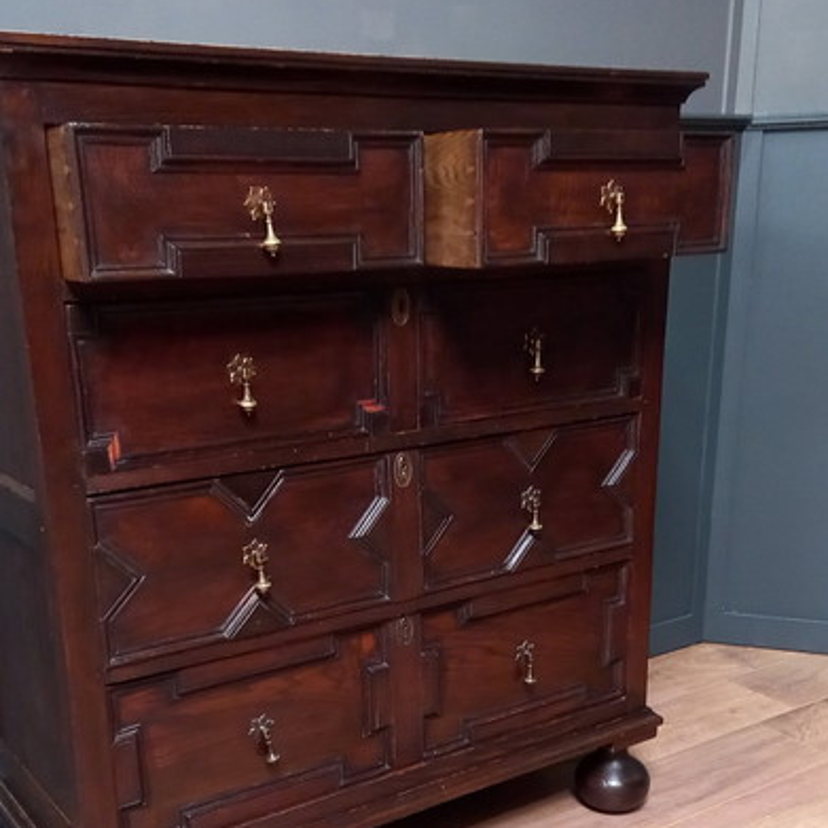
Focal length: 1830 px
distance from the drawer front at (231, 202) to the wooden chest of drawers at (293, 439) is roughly 0.32 m
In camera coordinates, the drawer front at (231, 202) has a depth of 2.03 m.
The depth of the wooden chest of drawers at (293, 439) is 2.21 m.
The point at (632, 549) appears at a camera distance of 2.59 m.
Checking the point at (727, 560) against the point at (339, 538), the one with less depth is the point at (339, 538).
